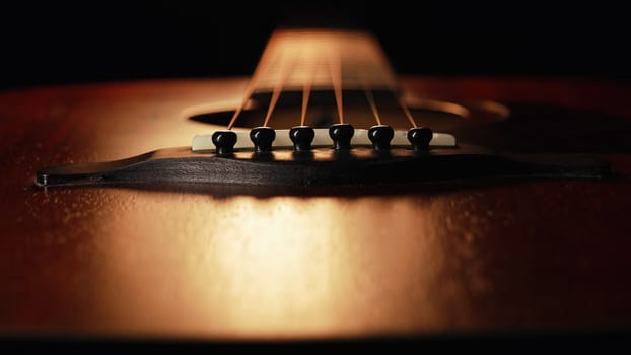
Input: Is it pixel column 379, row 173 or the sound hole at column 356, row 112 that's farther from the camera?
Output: That's the sound hole at column 356, row 112.
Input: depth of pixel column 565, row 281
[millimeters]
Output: Depth: 258 millimeters.
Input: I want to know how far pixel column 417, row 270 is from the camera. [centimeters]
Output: 26.3 centimeters from the camera.
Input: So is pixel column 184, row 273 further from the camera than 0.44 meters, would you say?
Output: No
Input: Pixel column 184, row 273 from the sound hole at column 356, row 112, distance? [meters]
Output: It's about 0.201 meters.
